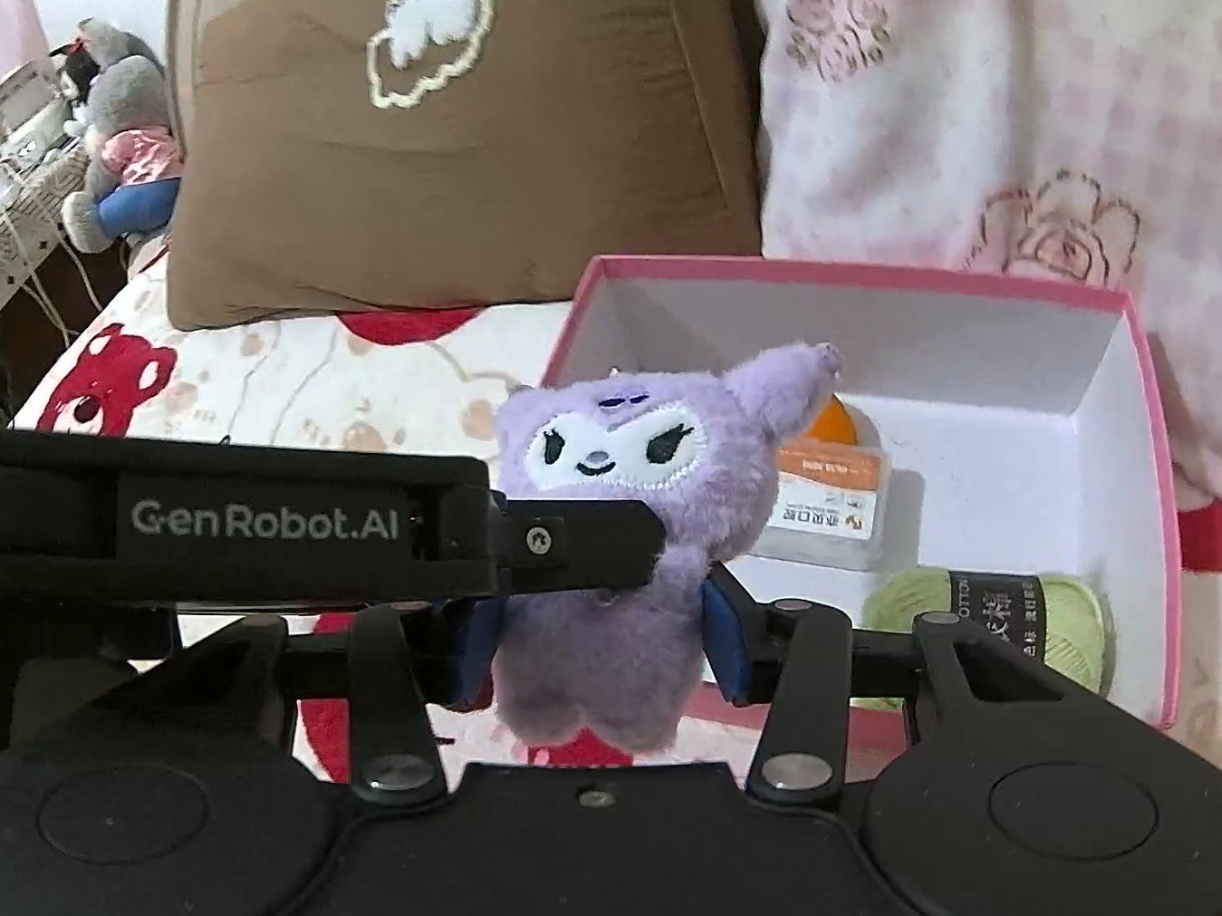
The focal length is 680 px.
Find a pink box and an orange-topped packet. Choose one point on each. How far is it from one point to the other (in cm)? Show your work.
Pink box: pixel (1009, 400), depth ≈ 33.8 cm
Orange-topped packet: pixel (833, 486), depth ≈ 32.1 cm
Gap in the image plane ≈ 12.8 cm
Depth gap = 33.8 - 32.1 = 1.7 cm
Distance = √(gap in the image plane² + depth gap²) = √(12.8² + 1.7²) = 12.9 cm
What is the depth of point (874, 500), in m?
0.311
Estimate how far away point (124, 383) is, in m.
0.606
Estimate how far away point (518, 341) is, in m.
0.479
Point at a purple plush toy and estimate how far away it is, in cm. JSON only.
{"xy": [687, 445], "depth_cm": 12.6}
